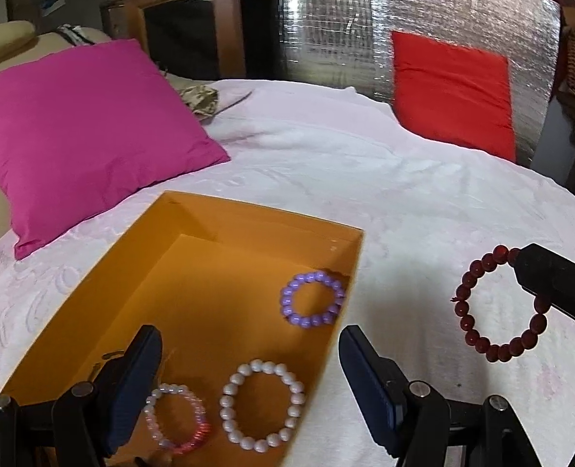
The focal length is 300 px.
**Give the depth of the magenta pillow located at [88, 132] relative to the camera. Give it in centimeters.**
35.3

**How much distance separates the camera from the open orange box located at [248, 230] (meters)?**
0.282

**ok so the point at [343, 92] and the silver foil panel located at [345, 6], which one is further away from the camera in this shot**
silver foil panel located at [345, 6]

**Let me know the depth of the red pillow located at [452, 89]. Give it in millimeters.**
701

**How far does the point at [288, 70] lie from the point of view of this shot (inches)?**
38.4

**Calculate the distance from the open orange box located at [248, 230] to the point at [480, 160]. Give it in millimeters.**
557

